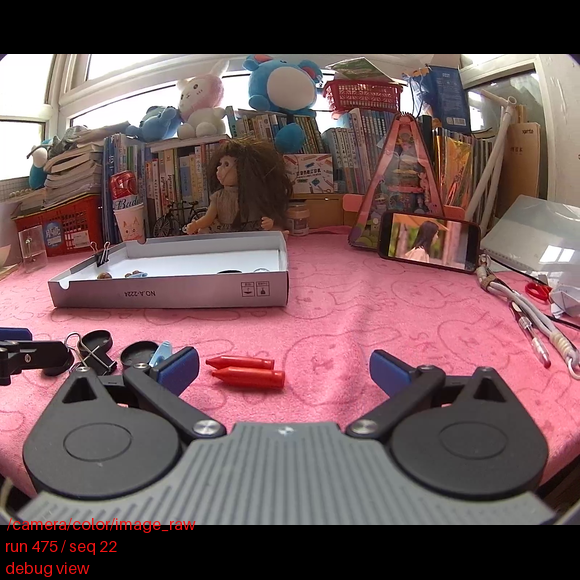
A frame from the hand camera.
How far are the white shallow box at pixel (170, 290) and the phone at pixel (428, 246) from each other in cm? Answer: 36.0
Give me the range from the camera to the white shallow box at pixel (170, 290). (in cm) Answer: 24.6
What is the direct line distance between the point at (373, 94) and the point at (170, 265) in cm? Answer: 64.3
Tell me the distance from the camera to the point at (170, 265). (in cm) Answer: 39.5
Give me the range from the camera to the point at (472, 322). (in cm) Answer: 21.2
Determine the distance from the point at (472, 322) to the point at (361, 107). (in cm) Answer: 61.3
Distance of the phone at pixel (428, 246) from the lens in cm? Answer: 37.4
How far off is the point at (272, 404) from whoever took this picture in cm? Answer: 14.4
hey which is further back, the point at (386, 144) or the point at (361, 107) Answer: point at (361, 107)
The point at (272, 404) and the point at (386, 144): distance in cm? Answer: 41.4
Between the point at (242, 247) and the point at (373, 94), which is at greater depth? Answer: point at (373, 94)
